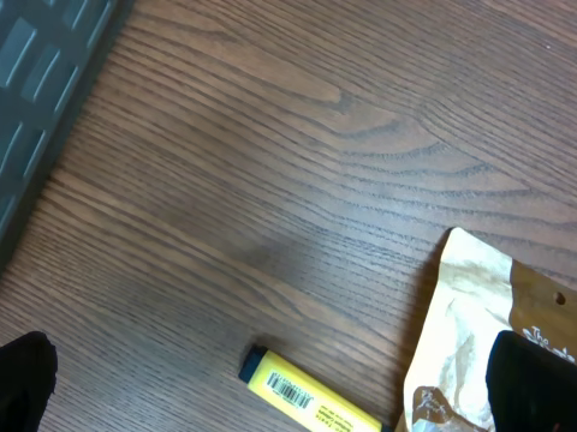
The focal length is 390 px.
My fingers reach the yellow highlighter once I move 0.014 m right, 0.115 m down and 0.087 m forward.
